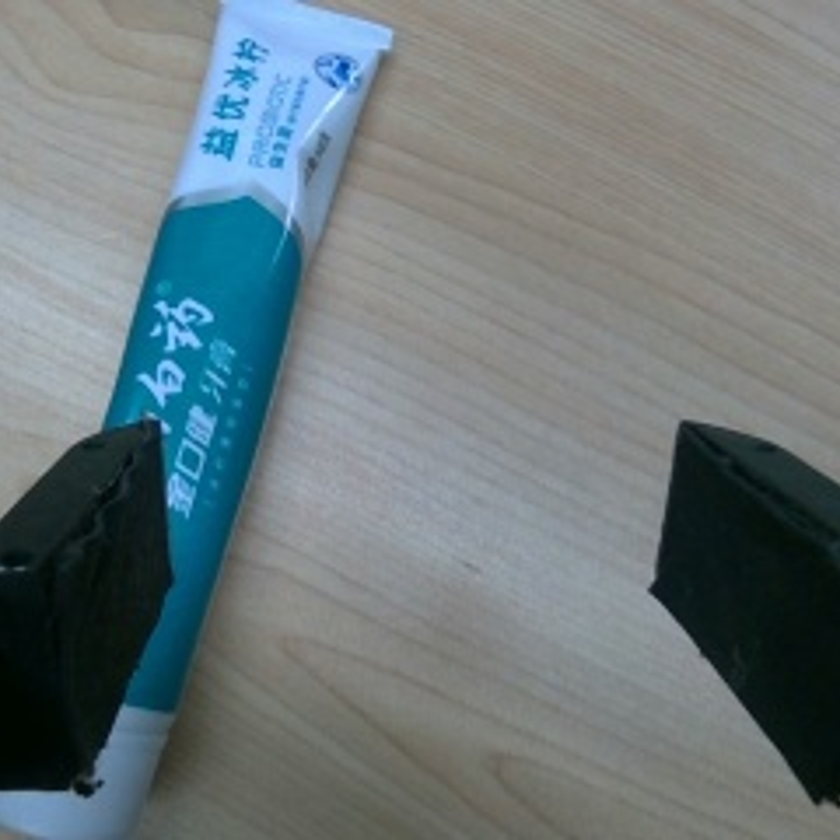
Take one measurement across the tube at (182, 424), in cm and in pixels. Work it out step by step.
True size ≈ 3.1 cm
Edges: (109, 402), (256, 447)
Size in the image = √((256 − 109)² + (447 − 402)²) = 154 px
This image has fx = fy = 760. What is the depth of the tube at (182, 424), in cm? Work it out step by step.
Distance from the camera = focal length × true size / size in the image = 760 × 3.1 / 154 = 15.3 cm
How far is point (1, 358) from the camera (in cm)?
17.9
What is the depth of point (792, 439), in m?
0.181
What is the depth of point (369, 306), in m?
0.186
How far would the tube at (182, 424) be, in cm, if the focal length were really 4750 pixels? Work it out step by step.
Distance from the camera = focal length × true size / size in the image = 4750 × 3.1 / 154 = 95.6 cm
